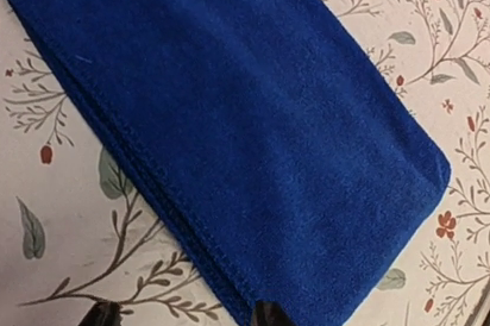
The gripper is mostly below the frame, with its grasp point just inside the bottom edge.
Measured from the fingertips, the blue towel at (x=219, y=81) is 0.12 m away.
